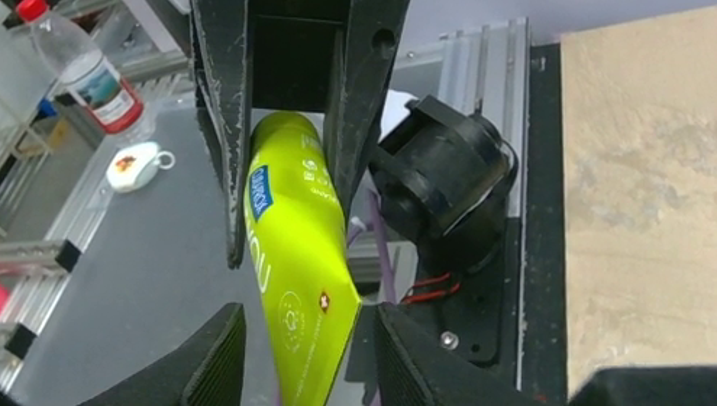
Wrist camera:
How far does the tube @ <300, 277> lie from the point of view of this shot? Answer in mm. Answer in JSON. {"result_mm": 141}
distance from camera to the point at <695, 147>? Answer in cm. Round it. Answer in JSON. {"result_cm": 51}
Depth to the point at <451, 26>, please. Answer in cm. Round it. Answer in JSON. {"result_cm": 72}
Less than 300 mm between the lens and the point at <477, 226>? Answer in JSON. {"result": false}
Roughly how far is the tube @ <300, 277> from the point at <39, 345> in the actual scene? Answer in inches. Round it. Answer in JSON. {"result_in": 25}
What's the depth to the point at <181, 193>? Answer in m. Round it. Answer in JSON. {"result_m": 0.73}
